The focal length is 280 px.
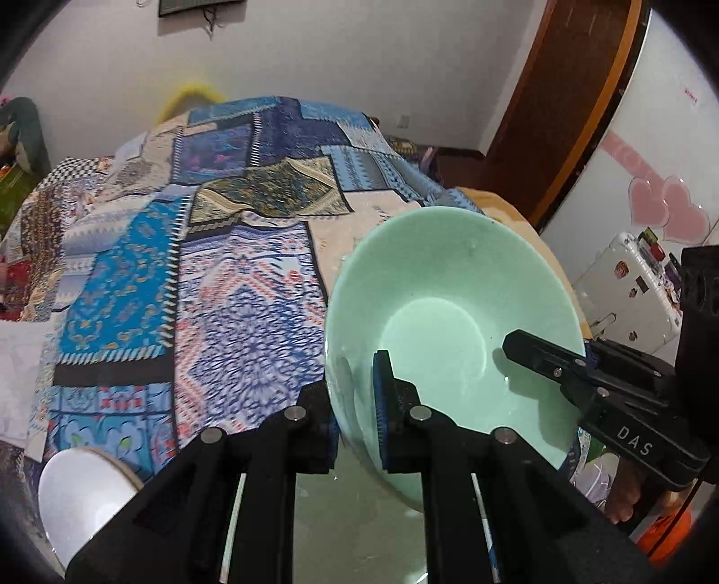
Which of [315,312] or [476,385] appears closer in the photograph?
[476,385]

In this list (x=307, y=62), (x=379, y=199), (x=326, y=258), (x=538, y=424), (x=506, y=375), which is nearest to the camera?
(x=538, y=424)

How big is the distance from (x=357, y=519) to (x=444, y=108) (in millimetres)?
2041

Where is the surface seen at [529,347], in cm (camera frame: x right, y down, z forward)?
(8.5, 2.9, 11.8)

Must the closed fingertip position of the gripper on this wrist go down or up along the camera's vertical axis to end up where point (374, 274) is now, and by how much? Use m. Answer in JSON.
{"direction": "up", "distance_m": 0.042}

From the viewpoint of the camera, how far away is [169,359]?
0.678ft

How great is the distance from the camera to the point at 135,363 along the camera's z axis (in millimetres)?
194

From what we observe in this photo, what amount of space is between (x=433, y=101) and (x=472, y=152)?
2.251 ft

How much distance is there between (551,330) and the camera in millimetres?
126

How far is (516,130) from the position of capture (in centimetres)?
153.1

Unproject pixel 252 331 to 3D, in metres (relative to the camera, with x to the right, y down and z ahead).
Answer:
(-0.092, 0.035, 0.222)

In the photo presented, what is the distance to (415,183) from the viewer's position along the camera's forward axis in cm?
46.5

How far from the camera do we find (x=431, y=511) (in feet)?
0.140

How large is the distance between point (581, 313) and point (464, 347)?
0.968 feet

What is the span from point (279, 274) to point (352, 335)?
0.183 m

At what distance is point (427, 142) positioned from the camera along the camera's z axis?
1.732m

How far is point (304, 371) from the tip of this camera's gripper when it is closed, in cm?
9.2

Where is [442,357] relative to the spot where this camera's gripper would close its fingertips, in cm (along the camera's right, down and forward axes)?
(4.3, 0.0, 0.4)

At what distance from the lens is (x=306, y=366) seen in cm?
21.0

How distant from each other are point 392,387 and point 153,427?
21.8 cm

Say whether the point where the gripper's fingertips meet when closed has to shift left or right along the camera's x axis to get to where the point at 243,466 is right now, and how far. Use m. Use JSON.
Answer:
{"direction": "left", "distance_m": 0.032}

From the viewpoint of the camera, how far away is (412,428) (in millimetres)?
68

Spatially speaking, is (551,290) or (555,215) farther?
(555,215)

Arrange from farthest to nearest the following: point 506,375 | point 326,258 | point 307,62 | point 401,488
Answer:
1. point 307,62
2. point 326,258
3. point 506,375
4. point 401,488

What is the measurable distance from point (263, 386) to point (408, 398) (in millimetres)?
147

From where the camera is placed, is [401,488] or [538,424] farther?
[538,424]

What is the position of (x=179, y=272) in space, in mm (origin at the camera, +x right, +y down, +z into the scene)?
(-202, -20, 261)
